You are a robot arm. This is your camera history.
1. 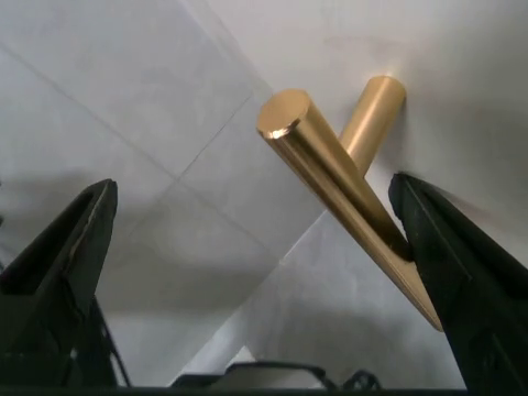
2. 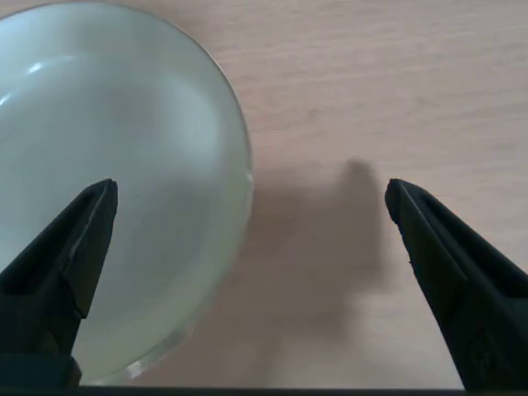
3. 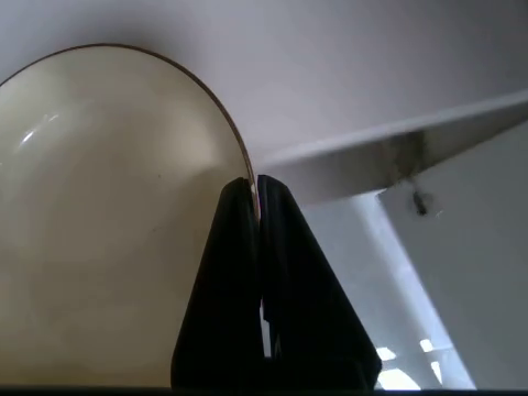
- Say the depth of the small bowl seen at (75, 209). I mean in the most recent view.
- Somewhere near 6.2 inches.
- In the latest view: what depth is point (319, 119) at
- It's about 6.9 inches away.
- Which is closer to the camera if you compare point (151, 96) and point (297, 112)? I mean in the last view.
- Going with point (151, 96).
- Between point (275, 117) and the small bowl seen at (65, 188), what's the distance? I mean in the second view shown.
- Estimated: 3.3 inches.
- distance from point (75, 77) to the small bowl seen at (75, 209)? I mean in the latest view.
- ~2.3 inches
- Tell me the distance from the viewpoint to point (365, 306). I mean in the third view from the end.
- Close to 29.4 inches.
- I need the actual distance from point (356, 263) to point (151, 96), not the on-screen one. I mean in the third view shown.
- Looks like 18.3 inches.
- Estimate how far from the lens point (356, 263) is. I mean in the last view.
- Looks like 21.9 inches.
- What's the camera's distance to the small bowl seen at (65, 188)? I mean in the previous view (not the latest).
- Maybe 5.1 inches.
